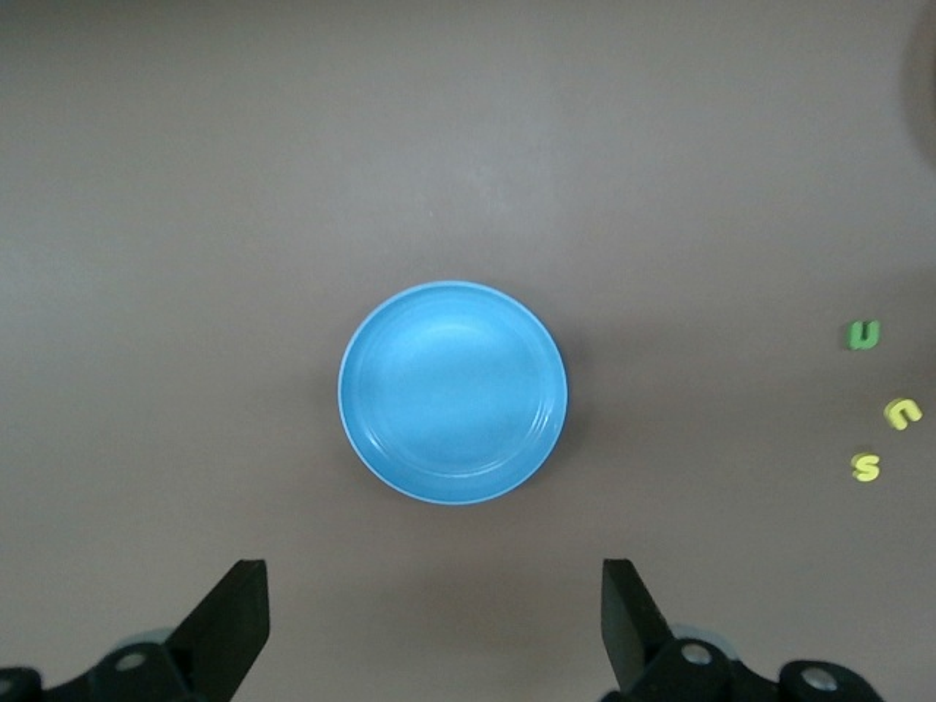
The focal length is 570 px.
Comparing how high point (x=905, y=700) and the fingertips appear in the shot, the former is lower.
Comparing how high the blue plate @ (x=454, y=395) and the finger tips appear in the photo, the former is higher.
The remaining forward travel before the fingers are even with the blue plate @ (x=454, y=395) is 343mm.
